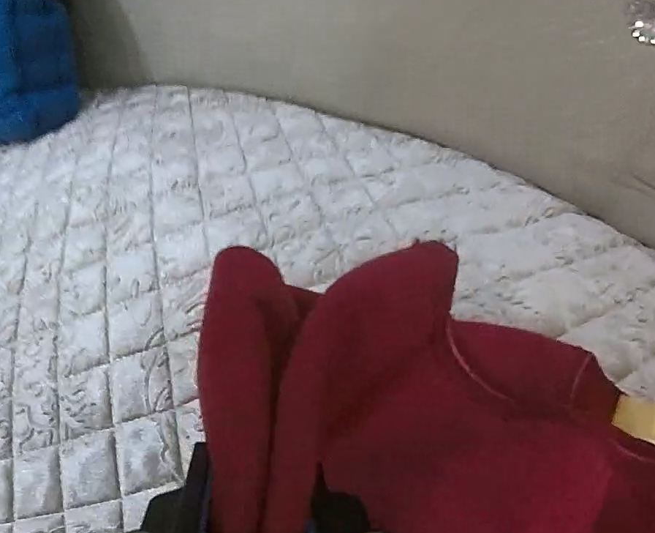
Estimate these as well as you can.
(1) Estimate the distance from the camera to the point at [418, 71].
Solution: About 0.269m.
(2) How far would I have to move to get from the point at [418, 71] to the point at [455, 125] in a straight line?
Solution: About 0.042m.
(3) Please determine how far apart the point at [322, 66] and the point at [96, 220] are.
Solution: About 0.193m.
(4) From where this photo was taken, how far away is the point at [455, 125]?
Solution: About 0.279m.
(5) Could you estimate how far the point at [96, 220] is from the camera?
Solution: About 0.265m.
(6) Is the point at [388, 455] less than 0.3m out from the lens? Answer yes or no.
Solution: Yes.
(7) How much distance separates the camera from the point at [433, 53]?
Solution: About 0.255m.
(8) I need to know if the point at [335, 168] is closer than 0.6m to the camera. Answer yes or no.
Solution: Yes.
